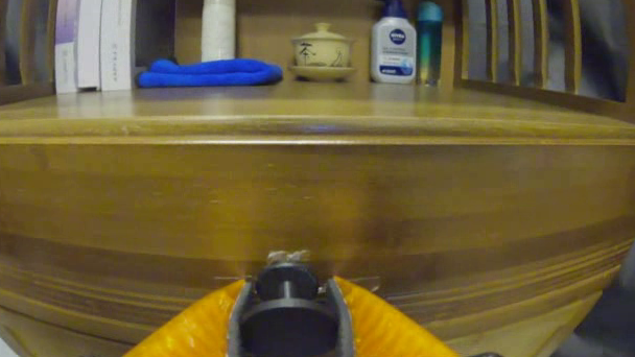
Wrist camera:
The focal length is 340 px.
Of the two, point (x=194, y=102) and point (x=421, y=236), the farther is point (x=194, y=102).
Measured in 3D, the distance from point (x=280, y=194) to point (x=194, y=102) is 0.09 m.
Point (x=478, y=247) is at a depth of 0.15 m.
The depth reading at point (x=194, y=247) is 0.13 m.
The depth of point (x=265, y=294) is 0.12 m.
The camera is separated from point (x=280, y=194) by 0.13 m.
